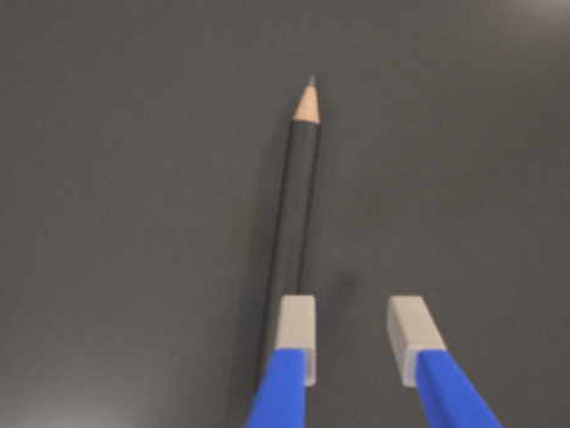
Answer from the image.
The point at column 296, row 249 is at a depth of 13.6 centimeters.
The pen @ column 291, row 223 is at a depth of 13.6 centimeters.
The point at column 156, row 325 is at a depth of 14.3 centimeters.
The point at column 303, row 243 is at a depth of 13.8 centimeters.
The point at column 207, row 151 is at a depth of 14.7 centimeters.
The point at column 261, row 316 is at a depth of 14.5 centimeters.
